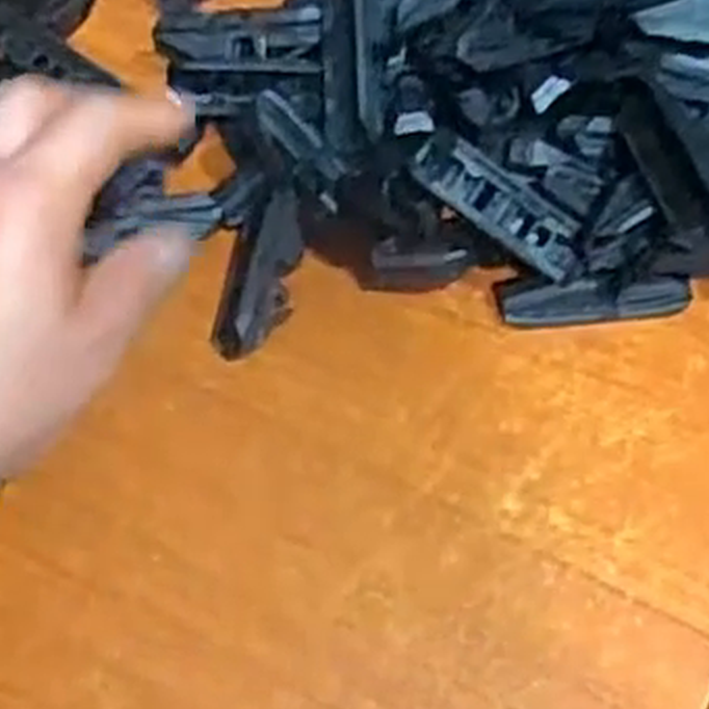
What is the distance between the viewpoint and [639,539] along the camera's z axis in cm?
43.0

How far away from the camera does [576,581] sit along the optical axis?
16.50 inches

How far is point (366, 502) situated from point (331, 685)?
0.067m

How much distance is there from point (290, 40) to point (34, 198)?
201 millimetres

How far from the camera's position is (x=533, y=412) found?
17.86 inches

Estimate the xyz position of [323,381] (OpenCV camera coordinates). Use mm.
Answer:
(-12, 10, 448)

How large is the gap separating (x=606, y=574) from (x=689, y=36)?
0.198 metres

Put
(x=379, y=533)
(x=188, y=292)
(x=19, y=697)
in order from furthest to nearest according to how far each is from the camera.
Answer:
1. (x=188, y=292)
2. (x=379, y=533)
3. (x=19, y=697)

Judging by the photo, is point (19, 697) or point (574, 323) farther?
point (574, 323)

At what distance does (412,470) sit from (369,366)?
0.045 metres

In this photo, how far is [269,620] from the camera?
15.58 inches

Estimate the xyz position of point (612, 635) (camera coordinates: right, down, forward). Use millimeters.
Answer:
(87, 95, 410)

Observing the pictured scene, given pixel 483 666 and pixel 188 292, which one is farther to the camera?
pixel 188 292

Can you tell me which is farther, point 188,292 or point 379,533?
point 188,292

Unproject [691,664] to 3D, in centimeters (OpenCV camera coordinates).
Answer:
(11.2, 10.3, 40.6)

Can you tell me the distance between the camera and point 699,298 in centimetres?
48.8

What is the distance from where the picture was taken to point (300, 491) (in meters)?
0.422

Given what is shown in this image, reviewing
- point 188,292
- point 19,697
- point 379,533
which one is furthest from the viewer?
point 188,292

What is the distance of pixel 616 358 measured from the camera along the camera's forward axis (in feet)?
1.545

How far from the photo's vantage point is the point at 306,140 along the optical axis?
462 millimetres

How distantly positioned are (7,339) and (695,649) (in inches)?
9.75

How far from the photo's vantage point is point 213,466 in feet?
1.383

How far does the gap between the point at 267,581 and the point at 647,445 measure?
0.494 ft
